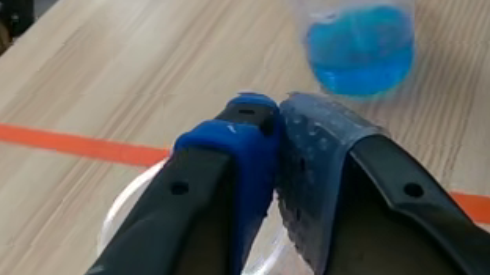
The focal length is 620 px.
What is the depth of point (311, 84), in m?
0.473
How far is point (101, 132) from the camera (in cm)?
50.3
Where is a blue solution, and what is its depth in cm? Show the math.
Position in the image: (362, 49)
Edge pixels: (309, 60), (413, 45)
Size in pixels = √((413 − 309)² + (60 − 45)²) = 105 px
Physical size ≈ 7.2 cm
Distance = focal length × physical size ÷ size in pixels = 620 × 7.2 ÷ 105 = 42.5 cm
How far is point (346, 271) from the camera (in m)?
0.106
